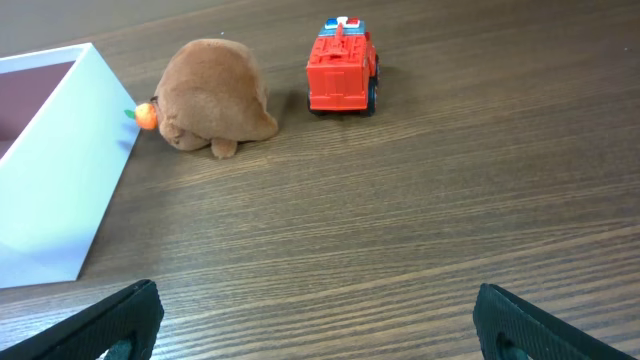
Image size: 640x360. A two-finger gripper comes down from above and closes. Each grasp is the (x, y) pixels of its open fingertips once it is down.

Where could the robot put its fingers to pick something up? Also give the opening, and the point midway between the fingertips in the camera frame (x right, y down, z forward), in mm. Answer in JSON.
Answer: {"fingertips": [[299, 72], [392, 61]], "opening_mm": 85, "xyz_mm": [26, -102, 296]}

